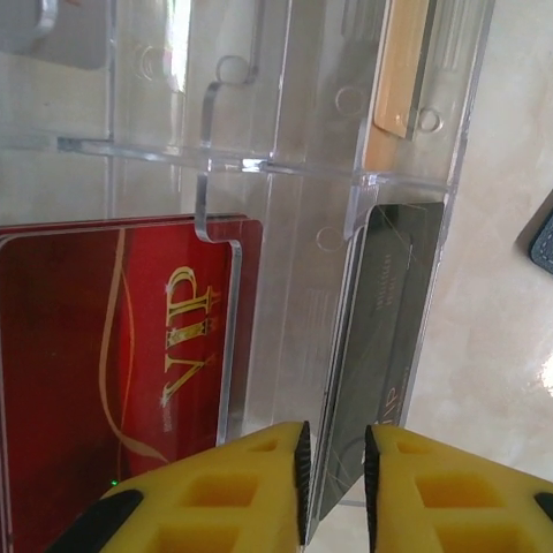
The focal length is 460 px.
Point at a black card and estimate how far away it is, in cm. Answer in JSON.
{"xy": [383, 311], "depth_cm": 11.6}
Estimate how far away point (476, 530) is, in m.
0.058
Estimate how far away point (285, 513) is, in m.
0.060
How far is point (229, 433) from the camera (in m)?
0.111
